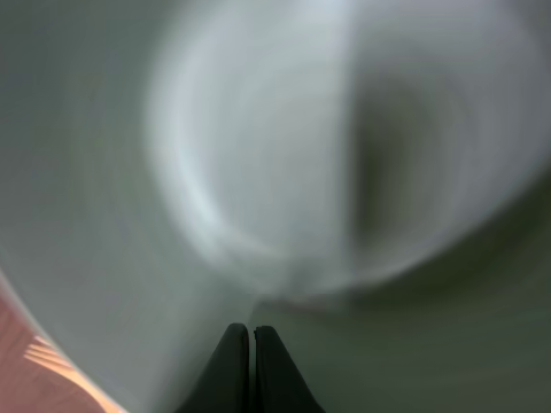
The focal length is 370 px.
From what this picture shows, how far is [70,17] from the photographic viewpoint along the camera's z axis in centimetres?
11.0

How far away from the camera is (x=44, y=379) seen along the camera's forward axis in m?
0.209

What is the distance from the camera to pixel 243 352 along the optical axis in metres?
0.080

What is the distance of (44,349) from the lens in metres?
0.194

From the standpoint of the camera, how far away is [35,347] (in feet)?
0.646

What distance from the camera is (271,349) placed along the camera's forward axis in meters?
0.077

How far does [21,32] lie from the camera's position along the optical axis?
11.6 cm

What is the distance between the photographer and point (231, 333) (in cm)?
8.5
